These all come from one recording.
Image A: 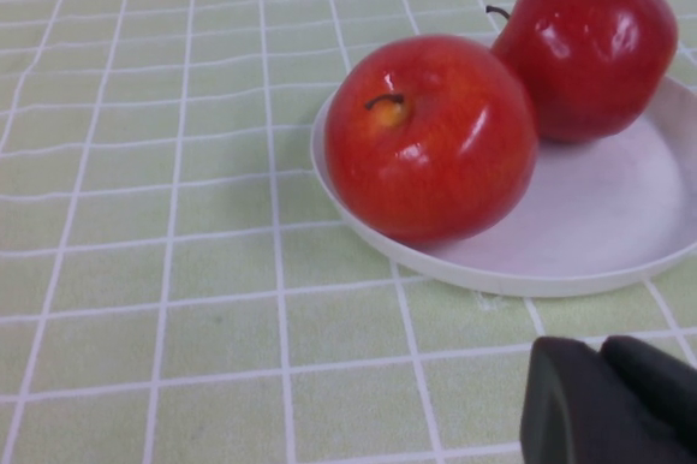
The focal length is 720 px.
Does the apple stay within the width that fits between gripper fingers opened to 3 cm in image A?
No.
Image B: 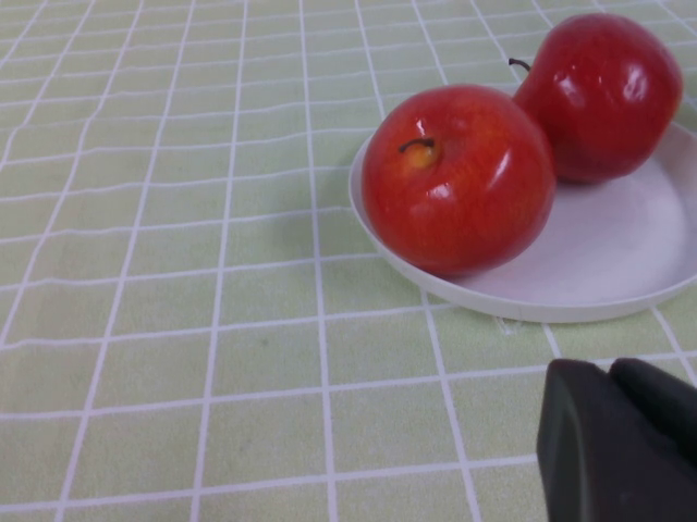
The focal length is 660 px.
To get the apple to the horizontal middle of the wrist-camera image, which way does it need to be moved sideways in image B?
Left.
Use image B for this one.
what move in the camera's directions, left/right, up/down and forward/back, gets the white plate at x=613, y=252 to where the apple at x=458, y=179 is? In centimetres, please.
Left 8.3 cm / up 2.8 cm / back 5.3 cm.
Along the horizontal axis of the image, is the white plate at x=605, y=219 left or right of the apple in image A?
Right.
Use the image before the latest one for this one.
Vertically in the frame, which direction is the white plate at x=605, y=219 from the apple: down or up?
Down.
